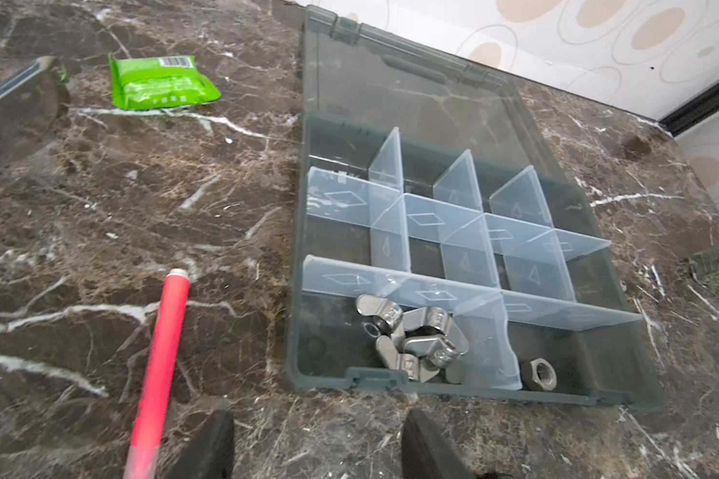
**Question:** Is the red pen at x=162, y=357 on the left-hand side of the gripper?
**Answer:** yes

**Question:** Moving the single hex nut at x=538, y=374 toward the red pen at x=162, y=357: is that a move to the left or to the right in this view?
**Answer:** left

